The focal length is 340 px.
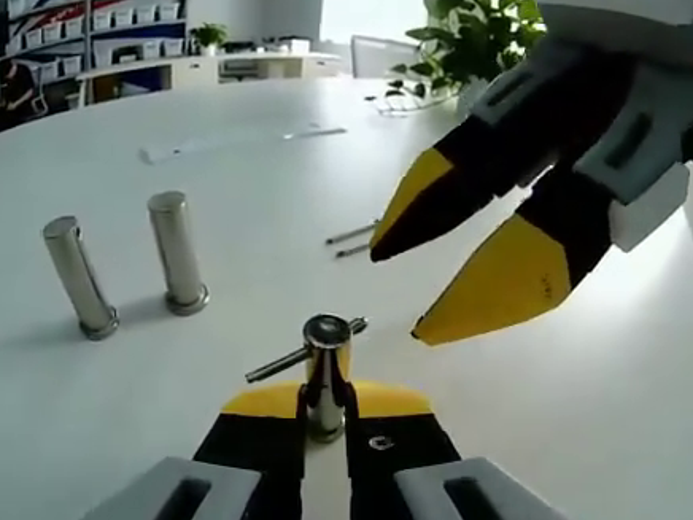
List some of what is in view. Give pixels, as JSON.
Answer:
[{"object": "thin cotter pin", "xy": [293, 355]}]

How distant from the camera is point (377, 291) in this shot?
20.4cm

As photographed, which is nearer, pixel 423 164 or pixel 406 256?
pixel 423 164

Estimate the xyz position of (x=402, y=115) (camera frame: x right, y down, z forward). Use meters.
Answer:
(0.122, -0.297, 0.647)

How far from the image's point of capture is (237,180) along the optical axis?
308mm

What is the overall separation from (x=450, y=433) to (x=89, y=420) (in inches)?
6.33

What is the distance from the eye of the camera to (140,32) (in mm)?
3270

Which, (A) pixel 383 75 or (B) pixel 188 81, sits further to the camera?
(B) pixel 188 81

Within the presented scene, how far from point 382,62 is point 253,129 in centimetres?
136.0

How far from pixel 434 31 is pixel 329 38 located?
387.3cm

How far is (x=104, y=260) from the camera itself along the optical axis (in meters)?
0.191

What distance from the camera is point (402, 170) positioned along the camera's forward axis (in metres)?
0.375

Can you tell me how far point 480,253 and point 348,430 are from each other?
0.061 m

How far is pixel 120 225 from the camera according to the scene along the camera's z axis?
0.226 m

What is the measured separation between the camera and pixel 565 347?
0.175 meters

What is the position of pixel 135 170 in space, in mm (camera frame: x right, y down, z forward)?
(-233, -96, 311)

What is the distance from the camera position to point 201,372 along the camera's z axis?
14.1 cm

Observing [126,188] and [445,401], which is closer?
[445,401]
